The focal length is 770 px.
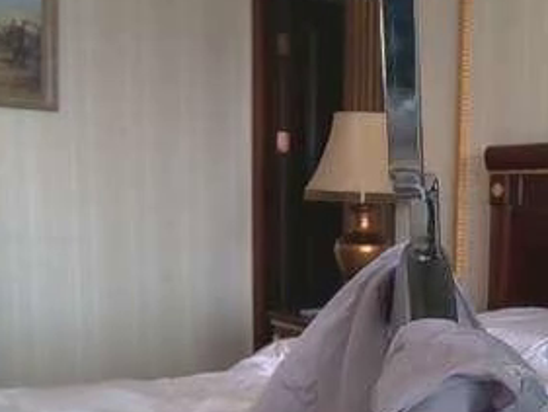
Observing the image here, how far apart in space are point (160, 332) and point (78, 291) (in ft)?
1.505

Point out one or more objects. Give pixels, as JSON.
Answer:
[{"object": "hanger hook", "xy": [408, 28]}]

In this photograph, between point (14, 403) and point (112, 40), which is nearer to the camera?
point (14, 403)

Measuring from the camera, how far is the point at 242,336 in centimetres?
416.1

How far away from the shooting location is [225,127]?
410.8 cm

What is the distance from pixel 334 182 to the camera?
282.8cm

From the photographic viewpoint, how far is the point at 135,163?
152.53 inches

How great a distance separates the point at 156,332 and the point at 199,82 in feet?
4.172

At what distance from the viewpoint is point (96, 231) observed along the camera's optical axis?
378.2 centimetres

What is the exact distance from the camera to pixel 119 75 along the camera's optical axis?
12.584 feet

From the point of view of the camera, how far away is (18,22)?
3.605m

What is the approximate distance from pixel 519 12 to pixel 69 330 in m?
2.447

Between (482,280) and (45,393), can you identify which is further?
(482,280)

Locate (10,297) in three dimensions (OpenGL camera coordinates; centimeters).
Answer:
(-115.9, -42.0, -359.0)

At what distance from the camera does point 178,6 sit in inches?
156.59

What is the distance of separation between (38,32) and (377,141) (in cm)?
175.7

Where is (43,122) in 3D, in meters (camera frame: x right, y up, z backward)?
(-1.008, 0.360, -3.664)

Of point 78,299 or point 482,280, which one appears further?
point 78,299
